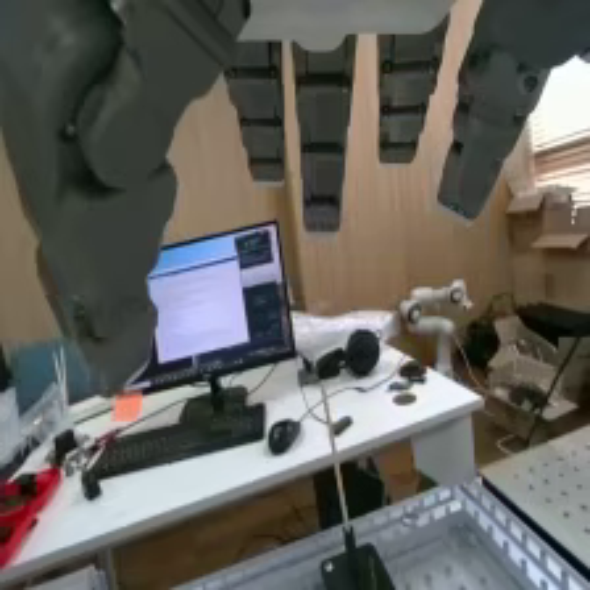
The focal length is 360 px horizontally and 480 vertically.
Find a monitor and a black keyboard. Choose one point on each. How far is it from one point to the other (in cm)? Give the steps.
Monitor: at (222, 301), depth ≈ 108.0 cm
Black keyboard: at (180, 441), depth ≈ 91.7 cm
Offset in the image plane ≈ 27.6 cm
Depth offset = 108.0 − 91.7 = 16.3 cm
Straight-line distance = √(offset in the image plane² + depth offset²) = √(27.6² + 16.3²) = 32.1 cm
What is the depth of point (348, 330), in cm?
121.1
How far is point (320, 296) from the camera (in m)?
2.609
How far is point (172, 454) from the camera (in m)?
0.870
